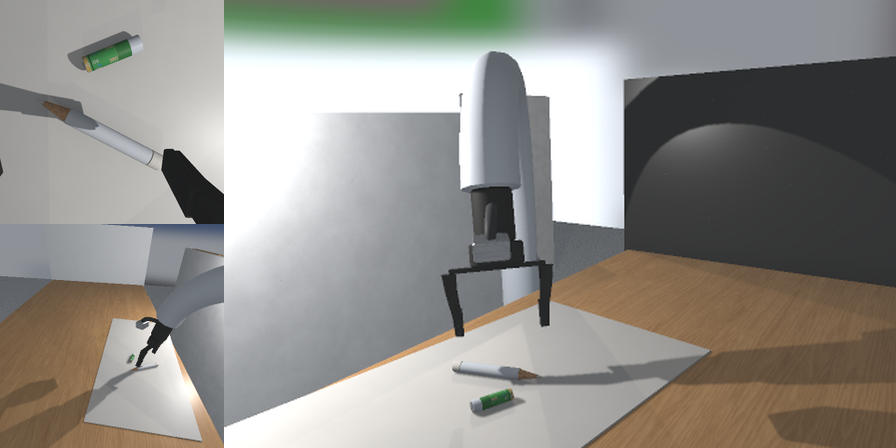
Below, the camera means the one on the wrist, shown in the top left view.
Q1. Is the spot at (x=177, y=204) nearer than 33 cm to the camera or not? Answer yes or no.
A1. Yes.

